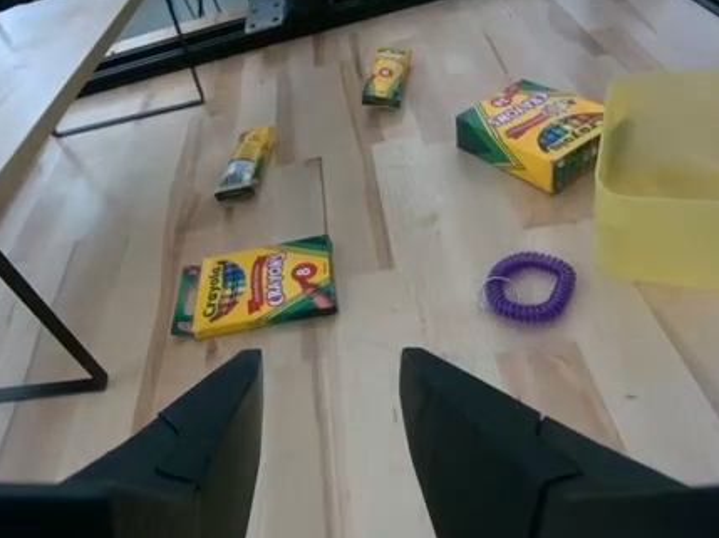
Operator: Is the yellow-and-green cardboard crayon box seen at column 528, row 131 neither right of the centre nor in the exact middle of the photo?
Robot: No.
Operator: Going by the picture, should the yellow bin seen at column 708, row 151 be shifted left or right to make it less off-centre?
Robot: Left.
